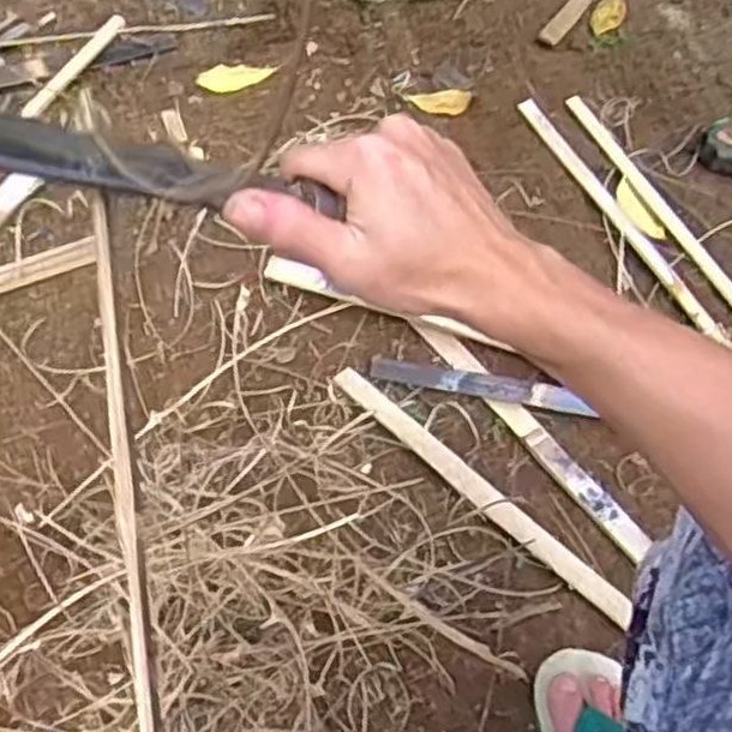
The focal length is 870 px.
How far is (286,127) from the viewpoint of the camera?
113.6 cm

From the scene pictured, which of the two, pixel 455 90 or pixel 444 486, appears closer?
pixel 444 486

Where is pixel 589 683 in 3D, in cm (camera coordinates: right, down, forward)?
(20.1, 28.6, 77.8)

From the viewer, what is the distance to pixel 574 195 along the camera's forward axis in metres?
1.067

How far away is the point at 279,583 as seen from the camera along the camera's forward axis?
32.12 inches

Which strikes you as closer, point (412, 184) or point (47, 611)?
point (412, 184)

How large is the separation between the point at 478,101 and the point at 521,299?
0.826m

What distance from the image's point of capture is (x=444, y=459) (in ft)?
2.929

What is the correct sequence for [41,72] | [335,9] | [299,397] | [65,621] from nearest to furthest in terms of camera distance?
[65,621]
[299,397]
[41,72]
[335,9]

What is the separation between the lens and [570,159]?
3.562 ft

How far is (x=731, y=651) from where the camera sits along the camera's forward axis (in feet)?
1.451

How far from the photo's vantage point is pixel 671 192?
1074 millimetres

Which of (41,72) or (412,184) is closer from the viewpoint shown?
(412,184)

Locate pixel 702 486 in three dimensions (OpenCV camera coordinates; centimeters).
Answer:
(14.7, 5.3, 38.1)

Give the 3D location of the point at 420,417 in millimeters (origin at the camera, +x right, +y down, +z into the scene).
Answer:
(58, 54, 924)

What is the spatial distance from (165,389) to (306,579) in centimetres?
26.2

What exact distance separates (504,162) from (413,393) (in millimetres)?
356

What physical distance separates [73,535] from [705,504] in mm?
620

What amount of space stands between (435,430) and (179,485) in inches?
10.61

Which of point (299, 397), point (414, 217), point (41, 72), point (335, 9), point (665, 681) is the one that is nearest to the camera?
point (414, 217)

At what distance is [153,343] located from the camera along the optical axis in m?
0.956

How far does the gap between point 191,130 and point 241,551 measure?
53.4 cm

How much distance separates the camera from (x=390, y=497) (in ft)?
2.889
